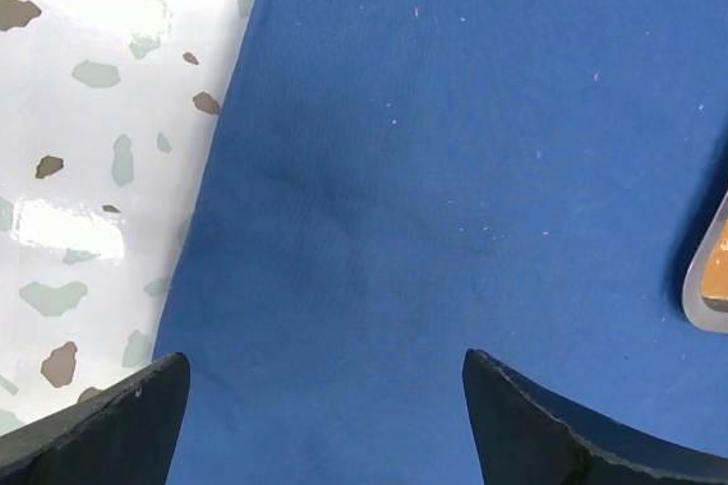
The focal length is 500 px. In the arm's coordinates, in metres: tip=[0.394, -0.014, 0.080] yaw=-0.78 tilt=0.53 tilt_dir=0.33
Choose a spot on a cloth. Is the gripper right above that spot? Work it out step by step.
Cloth: pixel (466, 156)
Where the gripper would land: (294, 282)
Gap right in the image ≈ 0.073 m
Gap up in the image ≈ 0.048 m
Image right, in the arm's axes = (cos(yaw), sin(yaw)) = (cos(-0.78), sin(-0.78)) = (0.711, -0.703)
Image up, in the arm's axes = (-sin(yaw), cos(yaw)) = (0.703, 0.711)
Move = gap right × image right + gap up × image up = 0.073 × (0.711, -0.703) + 0.048 × (0.703, 0.711) = (0.086, -0.017) m
New position = tip + move = (0.394, -0.014) + (0.086, -0.017) = (0.480, -0.031) m
Distance to move = √(0.086² + (-0.017)²) = 0.088 m
Lined up (within 0.02 m)? 0.088 ≥ 0.02, so no
